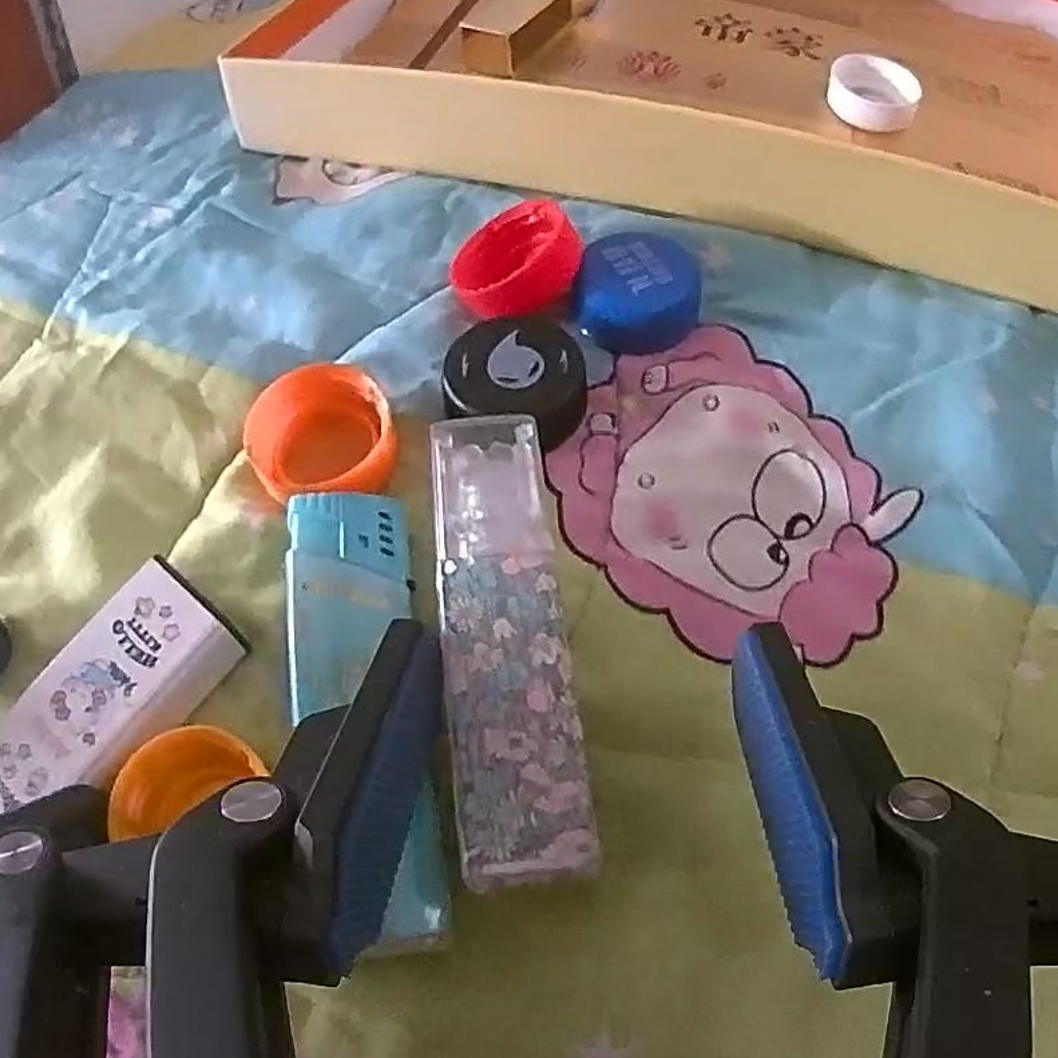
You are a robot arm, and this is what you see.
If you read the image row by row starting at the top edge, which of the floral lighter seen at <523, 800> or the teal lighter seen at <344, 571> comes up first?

the teal lighter

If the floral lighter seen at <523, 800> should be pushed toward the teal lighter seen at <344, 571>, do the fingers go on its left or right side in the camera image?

right

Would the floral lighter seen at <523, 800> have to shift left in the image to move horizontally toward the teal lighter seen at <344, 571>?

yes

